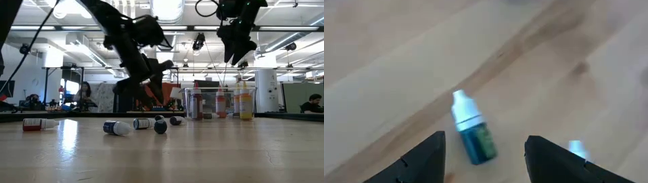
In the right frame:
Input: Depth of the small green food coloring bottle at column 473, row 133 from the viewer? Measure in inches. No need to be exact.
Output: 5 in
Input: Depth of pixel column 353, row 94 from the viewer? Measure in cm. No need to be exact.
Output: 13 cm
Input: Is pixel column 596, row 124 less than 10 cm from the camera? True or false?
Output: false
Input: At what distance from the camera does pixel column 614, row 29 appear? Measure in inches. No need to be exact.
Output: 9 in
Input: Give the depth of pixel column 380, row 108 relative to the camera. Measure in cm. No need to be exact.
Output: 13 cm
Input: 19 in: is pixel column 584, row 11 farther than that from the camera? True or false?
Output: false
